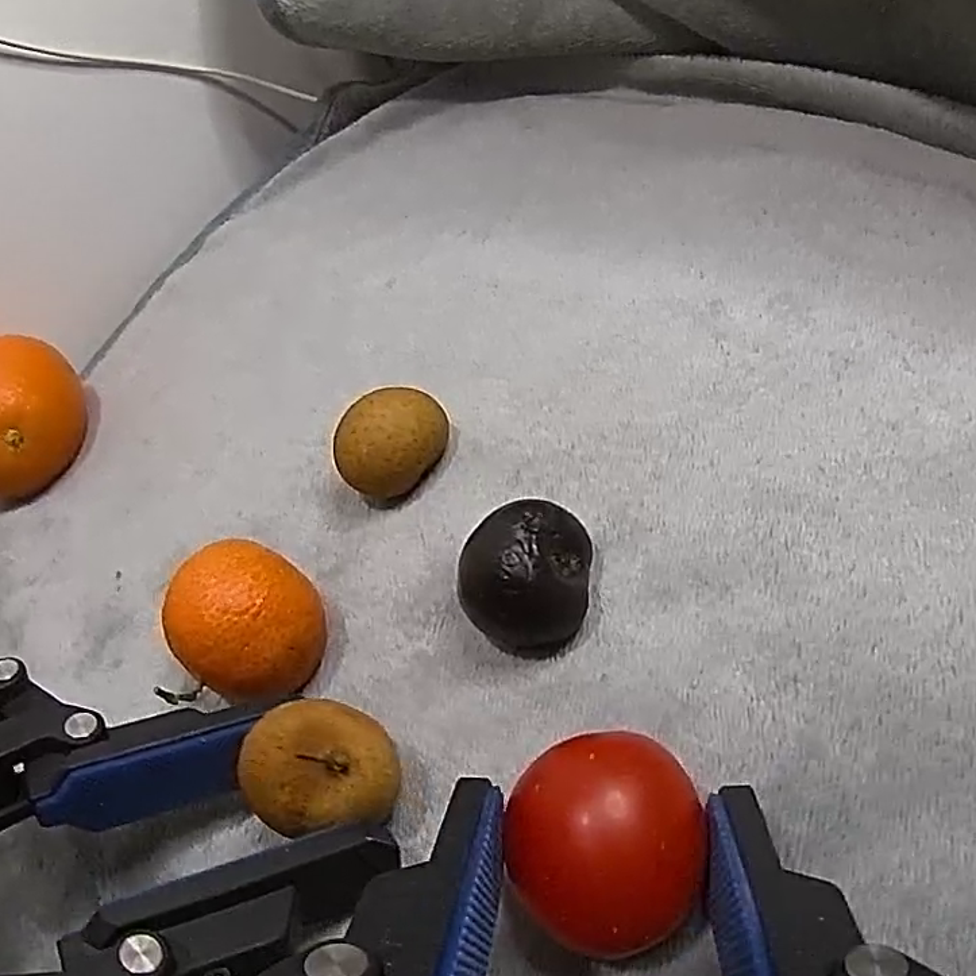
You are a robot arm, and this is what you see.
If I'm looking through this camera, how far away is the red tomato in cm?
About 10.8 centimetres from the camera.
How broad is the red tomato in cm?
Best guess: 2.9 centimetres.
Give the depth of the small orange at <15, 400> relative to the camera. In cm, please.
Depth: 24.4 centimetres.
